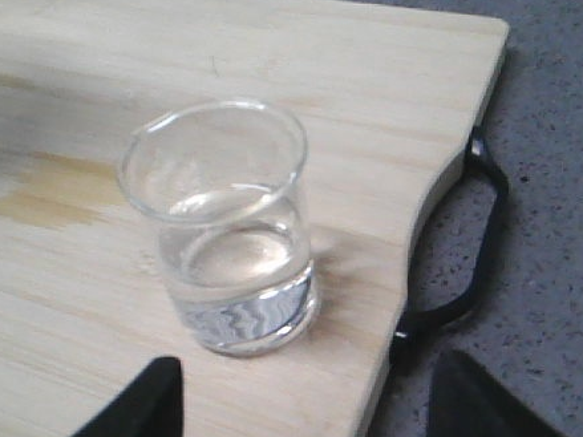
Q: Give a pixel on a black handle, and its distance along the optical axis in cm.
A: column 492, row 237, 22.5 centimeters
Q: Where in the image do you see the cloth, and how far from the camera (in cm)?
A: not in the image
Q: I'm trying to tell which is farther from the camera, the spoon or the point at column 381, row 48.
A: no spoon in view
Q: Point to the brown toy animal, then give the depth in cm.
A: not found
